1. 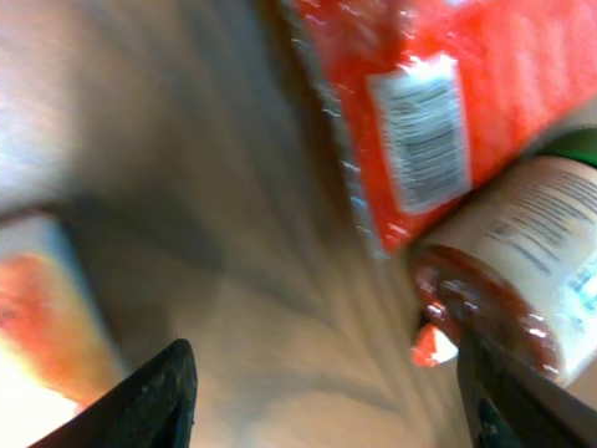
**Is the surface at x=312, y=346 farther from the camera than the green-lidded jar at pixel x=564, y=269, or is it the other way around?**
The surface at x=312, y=346.

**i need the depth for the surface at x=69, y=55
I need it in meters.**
About 0.088 m.

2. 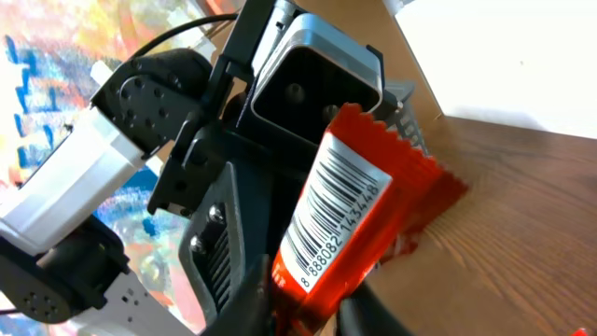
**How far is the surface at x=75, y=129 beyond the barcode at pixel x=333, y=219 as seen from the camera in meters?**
About 0.158 m.

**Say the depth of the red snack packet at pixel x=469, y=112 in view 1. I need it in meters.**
About 0.109 m.

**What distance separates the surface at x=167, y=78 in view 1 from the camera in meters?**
About 0.099 m.

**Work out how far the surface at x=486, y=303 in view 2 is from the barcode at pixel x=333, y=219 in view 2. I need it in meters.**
About 0.499 m.

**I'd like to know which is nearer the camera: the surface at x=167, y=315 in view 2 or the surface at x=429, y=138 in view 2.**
The surface at x=167, y=315 in view 2.

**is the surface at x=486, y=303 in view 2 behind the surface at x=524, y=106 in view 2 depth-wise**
No.

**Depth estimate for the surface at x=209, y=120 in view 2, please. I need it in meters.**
About 0.147 m.

